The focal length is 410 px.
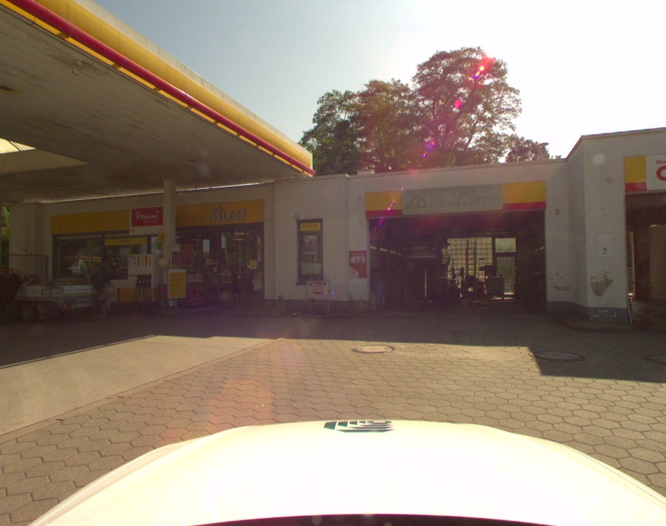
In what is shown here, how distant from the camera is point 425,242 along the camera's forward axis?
1552cm

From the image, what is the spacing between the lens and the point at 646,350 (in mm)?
6595

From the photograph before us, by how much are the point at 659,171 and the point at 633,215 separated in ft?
8.51

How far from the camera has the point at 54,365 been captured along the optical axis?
6.87 m

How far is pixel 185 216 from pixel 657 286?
65.6 feet

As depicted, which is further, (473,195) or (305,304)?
(305,304)

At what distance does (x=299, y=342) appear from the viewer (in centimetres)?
840

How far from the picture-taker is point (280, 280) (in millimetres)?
14450

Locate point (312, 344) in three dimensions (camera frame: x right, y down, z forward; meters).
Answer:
(-0.39, 1.58, 8.16)

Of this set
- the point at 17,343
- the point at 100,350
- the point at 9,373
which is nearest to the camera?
the point at 9,373

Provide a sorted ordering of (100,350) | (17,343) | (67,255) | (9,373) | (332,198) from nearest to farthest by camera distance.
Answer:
(9,373)
(100,350)
(17,343)
(332,198)
(67,255)

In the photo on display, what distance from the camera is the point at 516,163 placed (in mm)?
12158

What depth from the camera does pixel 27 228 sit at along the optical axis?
18758 mm

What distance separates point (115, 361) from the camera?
7.05m

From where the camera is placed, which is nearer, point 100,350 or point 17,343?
point 100,350

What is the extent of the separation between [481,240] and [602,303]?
11.6 meters

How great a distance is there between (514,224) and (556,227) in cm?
813

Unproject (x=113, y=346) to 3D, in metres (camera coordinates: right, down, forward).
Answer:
(-4.36, 1.65, 8.48)

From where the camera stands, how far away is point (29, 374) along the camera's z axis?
6.30 m

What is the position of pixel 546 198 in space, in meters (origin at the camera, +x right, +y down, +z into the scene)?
(6.27, -1.86, 11.88)

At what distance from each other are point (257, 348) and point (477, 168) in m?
8.69

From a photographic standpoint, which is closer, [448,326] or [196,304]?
[448,326]

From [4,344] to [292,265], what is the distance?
7.80m
